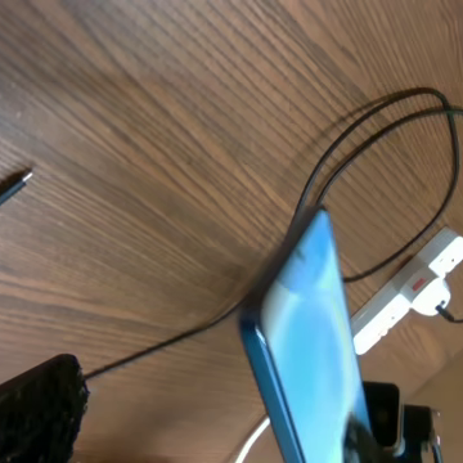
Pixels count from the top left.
### Which of the gripper's sides, left or right, faces the power strip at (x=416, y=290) from the wrist camera's view?
Right

### Suppose the camera were aimed squarely at the power strip. Which way, right or left, should it pan to center the phone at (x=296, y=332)?
Left

### Applying a synthetic depth-of-field filter focused right near the lens, which would lose less detail, the power strip or the phone?
The phone

